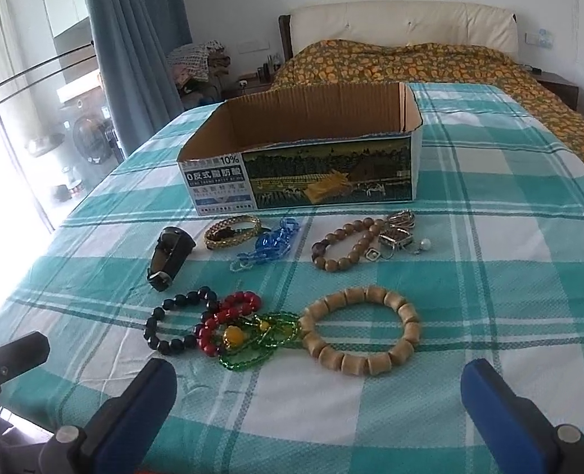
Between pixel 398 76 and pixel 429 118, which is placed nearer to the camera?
pixel 429 118

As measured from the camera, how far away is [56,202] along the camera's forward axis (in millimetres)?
2604

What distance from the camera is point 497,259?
0.28m

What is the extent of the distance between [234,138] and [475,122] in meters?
0.42

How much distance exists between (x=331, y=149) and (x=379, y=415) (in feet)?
0.84

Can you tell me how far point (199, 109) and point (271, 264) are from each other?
2.461ft

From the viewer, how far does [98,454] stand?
6.4 centimetres

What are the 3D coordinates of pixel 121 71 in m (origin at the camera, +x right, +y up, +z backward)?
(-0.974, 0.944, -1.618)

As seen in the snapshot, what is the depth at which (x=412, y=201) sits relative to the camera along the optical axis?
37.0 cm

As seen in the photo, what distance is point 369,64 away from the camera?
1935 millimetres

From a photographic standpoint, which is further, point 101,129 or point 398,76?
point 101,129

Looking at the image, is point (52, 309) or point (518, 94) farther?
point (518, 94)

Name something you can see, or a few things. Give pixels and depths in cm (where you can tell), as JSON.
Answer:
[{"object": "blue chain", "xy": [270, 244]}, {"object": "tan wooden bracelet", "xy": [359, 332]}, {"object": "black bead bracelet", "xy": [173, 319]}, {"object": "gold bangle", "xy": [233, 229]}, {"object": "black watch", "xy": [169, 256], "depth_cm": 32.9}, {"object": "bed", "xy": [464, 60], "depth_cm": 181.7}]

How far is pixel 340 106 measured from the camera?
502 mm

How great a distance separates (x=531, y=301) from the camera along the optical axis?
231mm

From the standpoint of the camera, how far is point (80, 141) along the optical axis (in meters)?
2.30

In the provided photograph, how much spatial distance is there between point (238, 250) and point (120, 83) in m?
1.82

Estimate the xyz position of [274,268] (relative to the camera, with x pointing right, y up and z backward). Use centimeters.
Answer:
(-1.7, -3.0, -32.9)
